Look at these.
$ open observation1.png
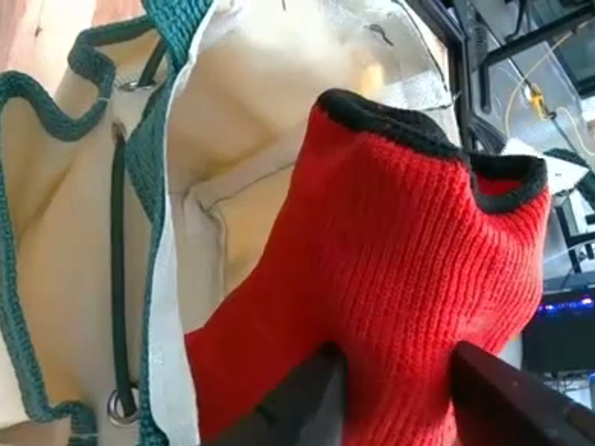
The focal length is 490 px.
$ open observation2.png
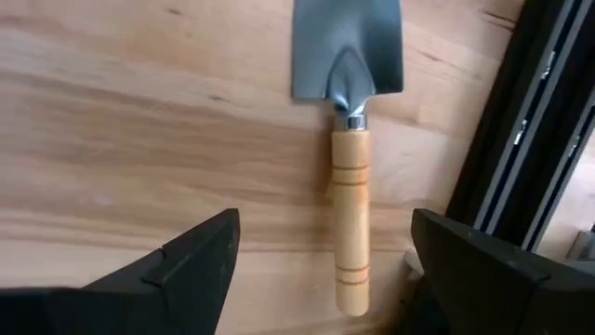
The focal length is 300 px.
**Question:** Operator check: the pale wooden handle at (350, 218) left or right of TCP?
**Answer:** Right.

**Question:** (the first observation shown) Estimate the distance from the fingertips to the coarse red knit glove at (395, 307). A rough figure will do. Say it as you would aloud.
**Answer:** Two centimetres.

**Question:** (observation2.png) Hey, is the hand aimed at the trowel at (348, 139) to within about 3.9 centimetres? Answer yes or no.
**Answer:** Yes.

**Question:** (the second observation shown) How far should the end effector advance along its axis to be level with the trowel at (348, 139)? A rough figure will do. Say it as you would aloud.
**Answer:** Three centimetres.

